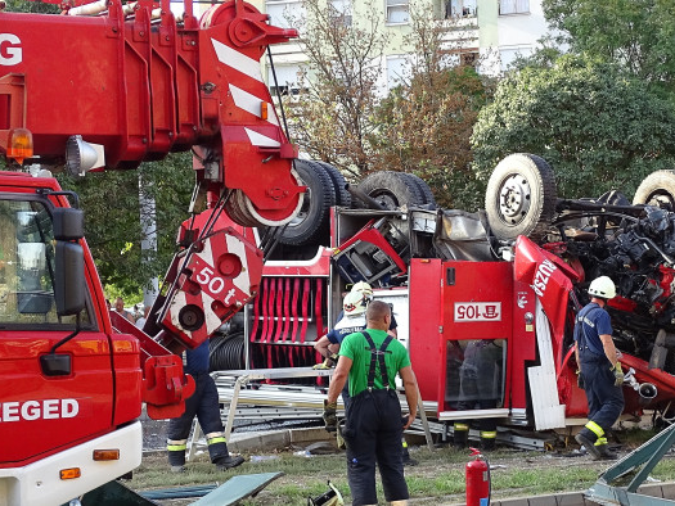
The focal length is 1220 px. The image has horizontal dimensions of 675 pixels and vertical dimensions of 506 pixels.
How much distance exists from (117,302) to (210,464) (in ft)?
15.8

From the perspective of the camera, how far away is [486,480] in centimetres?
714

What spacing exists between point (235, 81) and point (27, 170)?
144 cm

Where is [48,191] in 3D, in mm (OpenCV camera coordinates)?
(-1465, -309, 6181)

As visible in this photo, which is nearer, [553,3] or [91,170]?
[91,170]

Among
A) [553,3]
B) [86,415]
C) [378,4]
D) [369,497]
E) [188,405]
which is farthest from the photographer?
[378,4]

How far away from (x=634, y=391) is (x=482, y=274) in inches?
76.9

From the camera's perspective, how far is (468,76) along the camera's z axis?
1218 inches

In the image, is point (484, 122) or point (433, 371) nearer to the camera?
point (433, 371)

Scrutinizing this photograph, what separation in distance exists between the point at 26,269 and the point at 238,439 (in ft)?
21.7

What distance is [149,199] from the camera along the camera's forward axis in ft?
59.6

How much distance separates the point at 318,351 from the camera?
12.5 m

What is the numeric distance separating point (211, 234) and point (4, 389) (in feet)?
7.37

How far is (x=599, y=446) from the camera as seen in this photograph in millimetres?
11364

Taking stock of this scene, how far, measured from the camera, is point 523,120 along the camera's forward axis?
26.5m

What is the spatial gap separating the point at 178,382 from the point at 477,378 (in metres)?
5.59

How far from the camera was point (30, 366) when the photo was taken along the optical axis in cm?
599

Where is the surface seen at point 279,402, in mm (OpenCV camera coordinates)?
(-586, 1516, 12328)

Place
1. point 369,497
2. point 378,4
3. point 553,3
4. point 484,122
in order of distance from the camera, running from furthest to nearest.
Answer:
1. point 378,4
2. point 553,3
3. point 484,122
4. point 369,497

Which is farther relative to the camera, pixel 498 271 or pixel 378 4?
pixel 378 4

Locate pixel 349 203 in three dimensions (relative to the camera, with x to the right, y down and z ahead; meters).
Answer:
(0.13, -0.56, 13.65)

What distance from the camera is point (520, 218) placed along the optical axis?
12.6 metres

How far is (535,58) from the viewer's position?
1266 inches
